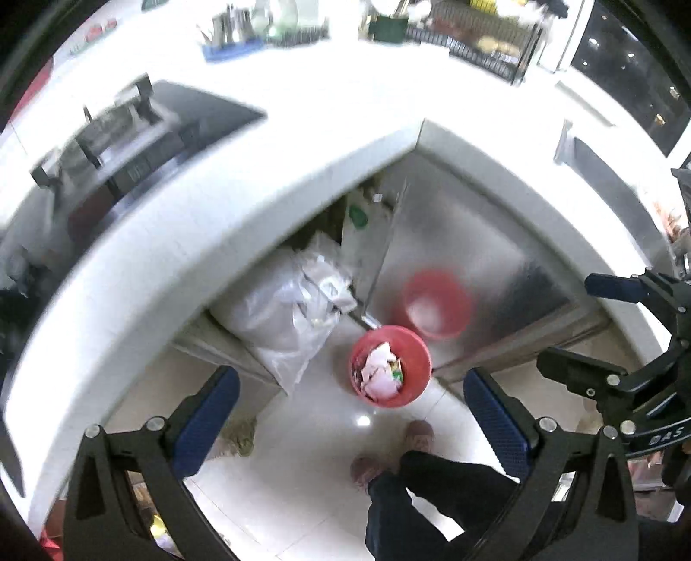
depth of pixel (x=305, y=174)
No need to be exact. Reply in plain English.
Judging by eye, pixel (x=305, y=174) is 0.17 meters from the camera.
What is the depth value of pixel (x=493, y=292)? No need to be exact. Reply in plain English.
From the viewpoint of this photo, pixel (x=493, y=292) is 0.38 meters away.
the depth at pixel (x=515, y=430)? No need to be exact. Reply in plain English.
The depth of pixel (x=515, y=430) is 0.06 meters.
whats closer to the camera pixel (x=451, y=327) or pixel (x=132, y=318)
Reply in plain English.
Between pixel (x=451, y=327) and pixel (x=132, y=318), the one that comes first in depth is pixel (x=132, y=318).
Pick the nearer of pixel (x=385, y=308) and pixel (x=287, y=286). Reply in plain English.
Looking at pixel (x=385, y=308) and pixel (x=287, y=286), the camera sits closer to pixel (x=287, y=286).
